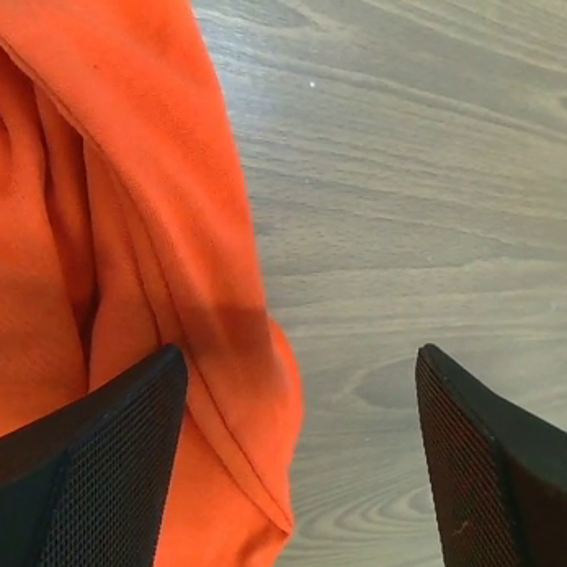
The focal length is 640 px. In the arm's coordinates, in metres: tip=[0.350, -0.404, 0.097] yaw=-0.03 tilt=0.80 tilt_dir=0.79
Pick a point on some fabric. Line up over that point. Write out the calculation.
Fabric: at (22, 216)
Where the gripper would land: (266, 332)
Offset right in the image ≈ -0.049 m
Offset up in the image ≈ 0.034 m
Image right, in the arm's axes = (cos(yaw), sin(yaw)) = (cos(-0.03), sin(-0.03)) = (1.000, -0.030)
Image up, in the arm's axes = (-sin(yaw), cos(yaw)) = (0.030, 1.000)
Move = offset right · image right + offset up · image up = -0.049 · (1.000, -0.030) + 0.034 · (0.030, 1.000) = (-0.048, 0.035) m
Target = tip + move = (0.350, -0.404) + (-0.048, 0.035) = (0.302, -0.369) m
Distance to move = √((-0.048)² + 0.035²) = 0.059 m
Already lined up (within 0.02 m)? 0.059 ≥ 0.02, so no
